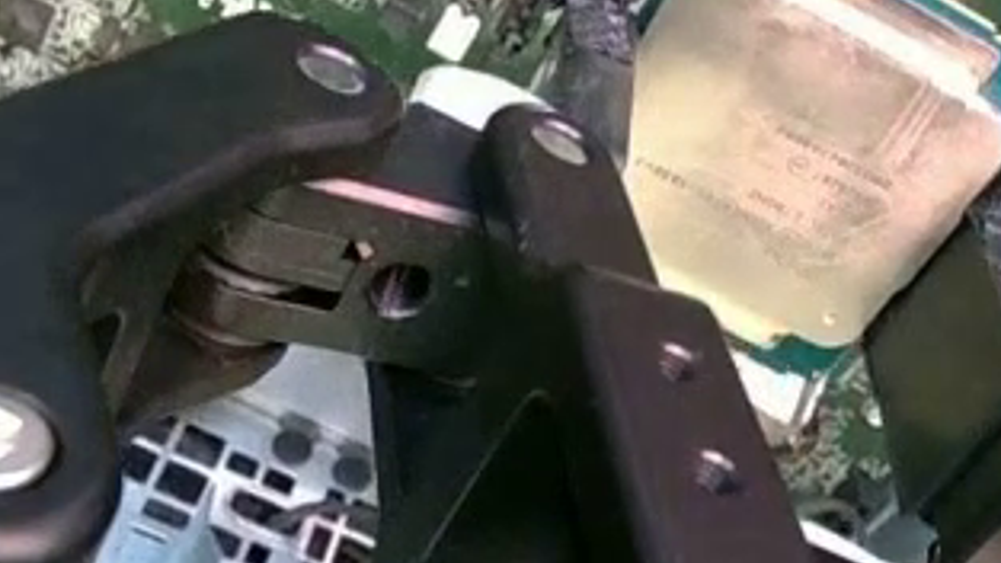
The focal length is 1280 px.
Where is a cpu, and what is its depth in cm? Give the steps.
Pixel: (820, 167)
Opposite edges: (633, 74), (934, 251)
Span in pixels = √((934 - 633)² + (251 - 74)²) = 349 px
Physical span ≈ 4.1 cm
Distance from the camera = focal length × physical span / span in pixels = 1280 × 4.1 / 349 = 15.0 cm
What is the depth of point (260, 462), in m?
0.326
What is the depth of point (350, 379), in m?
0.324
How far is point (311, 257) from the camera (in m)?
0.100
